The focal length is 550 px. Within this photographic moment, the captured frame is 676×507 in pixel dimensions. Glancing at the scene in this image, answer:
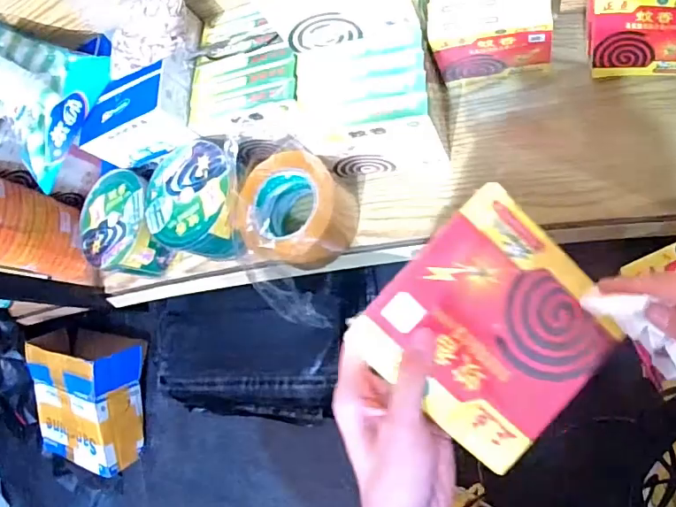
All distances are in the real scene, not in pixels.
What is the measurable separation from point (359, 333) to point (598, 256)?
413mm

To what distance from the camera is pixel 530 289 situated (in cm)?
32.2

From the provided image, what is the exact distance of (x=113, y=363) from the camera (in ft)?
2.763

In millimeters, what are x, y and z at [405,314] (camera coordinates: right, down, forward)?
(41, 37, 325)

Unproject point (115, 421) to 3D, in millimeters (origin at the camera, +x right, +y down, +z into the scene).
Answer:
(-394, 252, 839)

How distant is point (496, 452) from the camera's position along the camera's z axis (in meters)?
0.312

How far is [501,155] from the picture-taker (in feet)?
2.081

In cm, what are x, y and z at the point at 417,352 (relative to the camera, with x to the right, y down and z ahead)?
(4.7, 5.8, 31.8)

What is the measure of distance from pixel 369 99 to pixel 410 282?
0.281 meters

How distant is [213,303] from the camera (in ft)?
2.878

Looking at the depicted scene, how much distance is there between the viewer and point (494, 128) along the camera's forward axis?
25.18 inches

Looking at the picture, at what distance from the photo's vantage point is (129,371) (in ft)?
2.854

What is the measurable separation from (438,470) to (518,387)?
0.073m

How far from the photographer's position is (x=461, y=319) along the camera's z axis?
32.6cm

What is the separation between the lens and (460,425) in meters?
0.315
